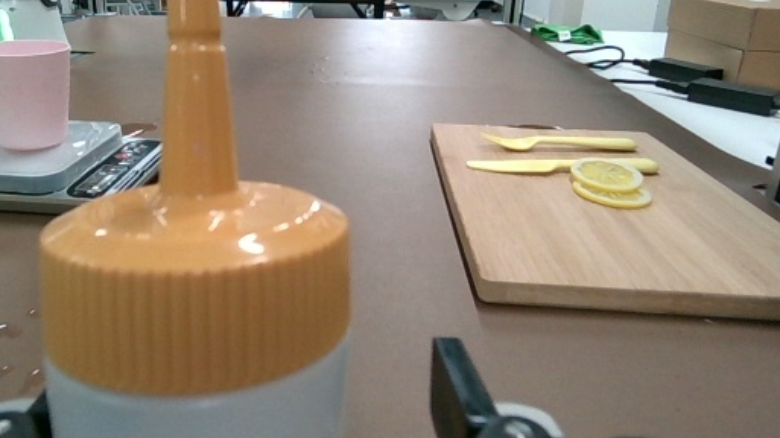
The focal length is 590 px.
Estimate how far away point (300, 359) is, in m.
0.090
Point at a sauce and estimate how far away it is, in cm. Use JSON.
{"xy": [193, 367], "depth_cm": 8.3}
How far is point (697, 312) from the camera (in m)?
0.348
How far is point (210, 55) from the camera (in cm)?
10.0
